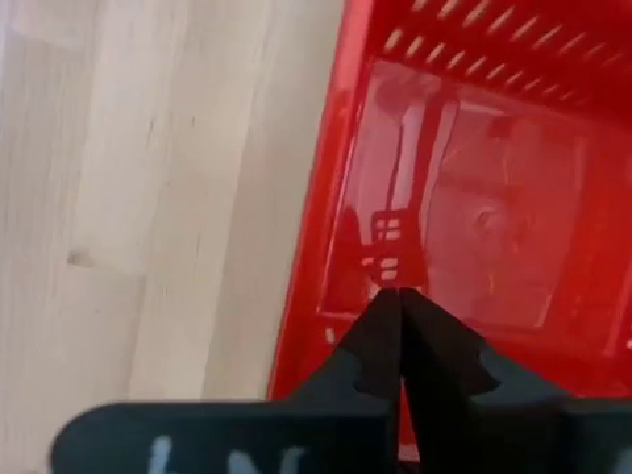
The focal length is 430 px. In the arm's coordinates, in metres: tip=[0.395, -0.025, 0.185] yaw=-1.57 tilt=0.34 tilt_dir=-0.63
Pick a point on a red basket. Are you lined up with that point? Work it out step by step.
Red basket: pixel (545, 183)
Where the gripper would land: (315, 241)
Gap right in the image ≈ 0.154 m
Gap up in the image ≈ 0.040 m
Image right, in the arm's axes = (cos(yaw), sin(yaw)) = (cos(-1.57), sin(-1.57)) = (0.001, -1.000)
Image up, in the arm's axes = (-sin(yaw), cos(yaw)) = (1.000, 0.001)
Move = gap right * image right + gap up * image up = 0.154 * (0.001, -1.000) + 0.040 * (1.000, 0.001) = (0.040, -0.154) m
Target = tip + move = (0.395, -0.025) + (0.040, -0.154) = (0.435, -0.179) m
Length of the move = sqrt(0.040^2 + (-0.154)^2) = 0.159 m
Lined up (within 0.02 m)? 0.159 >= 0.02, so no
